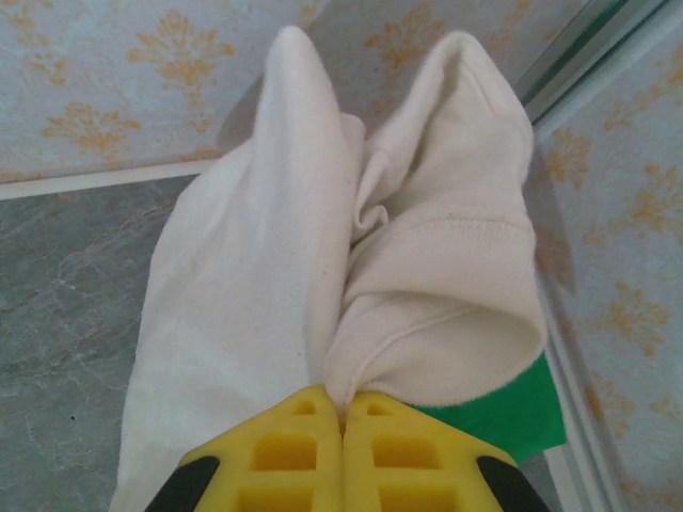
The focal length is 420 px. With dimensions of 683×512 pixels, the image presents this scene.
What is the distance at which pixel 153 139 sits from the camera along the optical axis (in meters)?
0.305

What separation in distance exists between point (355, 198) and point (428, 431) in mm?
72

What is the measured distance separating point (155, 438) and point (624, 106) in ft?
1.219

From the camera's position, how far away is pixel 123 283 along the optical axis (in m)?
0.290

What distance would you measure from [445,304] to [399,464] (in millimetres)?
40

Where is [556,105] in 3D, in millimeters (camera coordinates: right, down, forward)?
(178, -125, 350)

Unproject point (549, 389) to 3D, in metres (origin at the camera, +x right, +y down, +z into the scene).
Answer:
(0.149, 0.101, 0.303)

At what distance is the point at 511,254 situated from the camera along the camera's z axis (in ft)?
0.336

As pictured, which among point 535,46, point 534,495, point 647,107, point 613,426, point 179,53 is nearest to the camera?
point 534,495

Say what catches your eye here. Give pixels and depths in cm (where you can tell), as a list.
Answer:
- cream t-shirt (320, 256)
- green t-shirt (502, 411): 29.4 cm

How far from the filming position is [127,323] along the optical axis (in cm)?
28.3

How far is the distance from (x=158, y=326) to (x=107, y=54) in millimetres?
152

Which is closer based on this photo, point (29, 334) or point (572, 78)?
point (29, 334)

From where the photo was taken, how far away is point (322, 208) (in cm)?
12.2

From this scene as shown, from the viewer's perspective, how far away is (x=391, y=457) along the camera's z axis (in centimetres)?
7.2

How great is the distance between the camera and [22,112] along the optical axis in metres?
0.251

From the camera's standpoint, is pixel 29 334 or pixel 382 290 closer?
pixel 382 290

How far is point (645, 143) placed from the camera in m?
0.290
